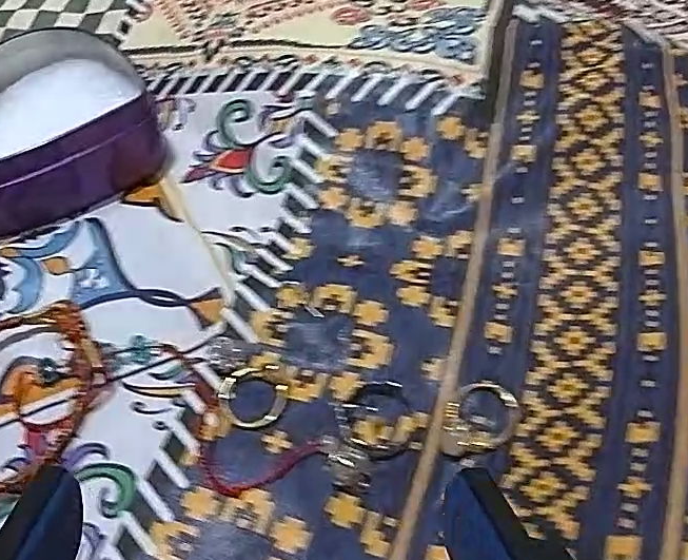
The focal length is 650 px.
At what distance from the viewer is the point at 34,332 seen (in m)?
0.194

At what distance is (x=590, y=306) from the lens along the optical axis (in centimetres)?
19.6

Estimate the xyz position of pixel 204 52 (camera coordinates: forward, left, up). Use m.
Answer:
(0.268, 0.058, 0.100)

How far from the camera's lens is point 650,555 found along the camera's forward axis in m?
0.120

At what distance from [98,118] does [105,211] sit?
35 mm

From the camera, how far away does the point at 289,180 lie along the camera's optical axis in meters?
0.235

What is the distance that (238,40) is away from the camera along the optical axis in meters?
0.263

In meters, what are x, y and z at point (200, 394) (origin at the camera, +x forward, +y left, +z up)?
(0.182, 0.041, -0.033)

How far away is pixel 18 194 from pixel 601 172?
210 millimetres

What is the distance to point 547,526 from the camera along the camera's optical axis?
141 mm

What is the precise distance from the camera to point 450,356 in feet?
0.624

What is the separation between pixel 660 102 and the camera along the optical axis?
0.229 meters

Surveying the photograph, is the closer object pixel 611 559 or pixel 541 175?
pixel 611 559

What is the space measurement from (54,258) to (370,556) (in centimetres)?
14.4

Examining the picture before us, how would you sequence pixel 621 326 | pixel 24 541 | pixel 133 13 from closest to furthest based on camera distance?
1. pixel 24 541
2. pixel 621 326
3. pixel 133 13

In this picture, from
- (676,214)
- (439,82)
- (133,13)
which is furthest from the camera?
(133,13)

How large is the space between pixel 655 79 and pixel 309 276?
162 millimetres

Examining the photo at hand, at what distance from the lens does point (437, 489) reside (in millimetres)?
168

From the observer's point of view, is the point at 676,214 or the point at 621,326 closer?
the point at 621,326

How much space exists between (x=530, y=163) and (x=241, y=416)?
133mm

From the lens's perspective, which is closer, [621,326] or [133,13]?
[621,326]

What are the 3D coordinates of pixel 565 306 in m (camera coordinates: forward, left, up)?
(0.199, -0.071, -0.008)

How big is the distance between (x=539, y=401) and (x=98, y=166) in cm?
17.0
